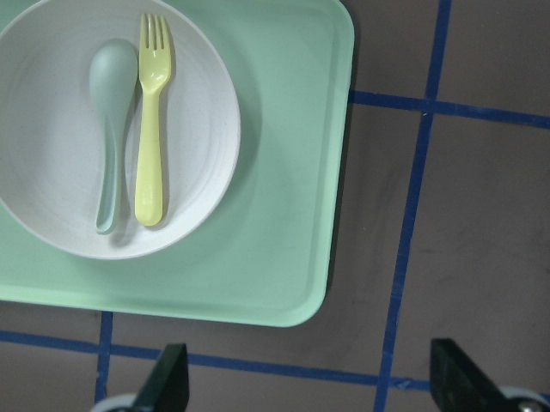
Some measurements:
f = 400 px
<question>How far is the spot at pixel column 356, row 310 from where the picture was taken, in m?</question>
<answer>0.341 meters.</answer>
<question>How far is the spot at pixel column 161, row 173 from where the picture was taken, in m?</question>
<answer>0.319 meters.</answer>
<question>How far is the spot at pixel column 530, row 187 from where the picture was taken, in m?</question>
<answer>0.330 meters.</answer>
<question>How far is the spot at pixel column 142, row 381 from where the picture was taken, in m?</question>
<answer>0.346 meters.</answer>
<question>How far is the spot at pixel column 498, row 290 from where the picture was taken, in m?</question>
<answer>0.340 meters.</answer>
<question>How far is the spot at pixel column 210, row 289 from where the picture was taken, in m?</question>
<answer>0.336 meters.</answer>
